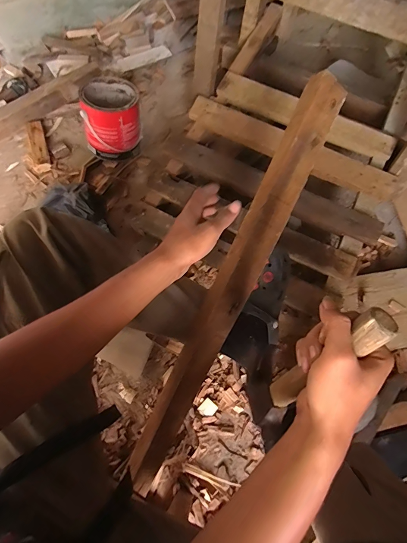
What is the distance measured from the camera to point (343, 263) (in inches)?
28.27

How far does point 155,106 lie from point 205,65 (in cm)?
30.8

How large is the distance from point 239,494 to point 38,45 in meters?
1.374

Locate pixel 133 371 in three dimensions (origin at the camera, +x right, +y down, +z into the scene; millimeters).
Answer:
(-162, 229, 749)

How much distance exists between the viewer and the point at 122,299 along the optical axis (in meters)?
0.379

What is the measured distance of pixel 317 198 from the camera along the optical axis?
30.44 inches

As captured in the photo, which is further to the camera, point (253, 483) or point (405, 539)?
point (405, 539)

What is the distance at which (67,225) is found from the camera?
1.644 feet

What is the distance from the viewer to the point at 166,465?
676 mm

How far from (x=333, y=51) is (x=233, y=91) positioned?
0.545 meters

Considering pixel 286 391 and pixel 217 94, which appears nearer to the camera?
pixel 286 391

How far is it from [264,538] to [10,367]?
0.912 feet

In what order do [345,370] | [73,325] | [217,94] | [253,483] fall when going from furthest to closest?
[217,94]
[73,325]
[253,483]
[345,370]

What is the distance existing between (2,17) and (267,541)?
1.467 m

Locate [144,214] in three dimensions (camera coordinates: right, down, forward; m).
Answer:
(-0.145, -0.138, 0.797)

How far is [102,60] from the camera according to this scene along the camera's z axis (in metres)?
1.100

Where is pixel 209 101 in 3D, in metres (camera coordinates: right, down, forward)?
(0.015, -0.430, 0.828)

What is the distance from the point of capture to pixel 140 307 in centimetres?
39.7

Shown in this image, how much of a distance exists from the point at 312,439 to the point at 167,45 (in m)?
1.284

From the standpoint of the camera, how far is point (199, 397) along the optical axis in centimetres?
72.4

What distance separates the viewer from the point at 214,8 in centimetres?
69.0

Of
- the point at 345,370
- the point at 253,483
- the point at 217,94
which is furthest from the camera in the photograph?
the point at 217,94

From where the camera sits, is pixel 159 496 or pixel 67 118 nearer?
pixel 159 496
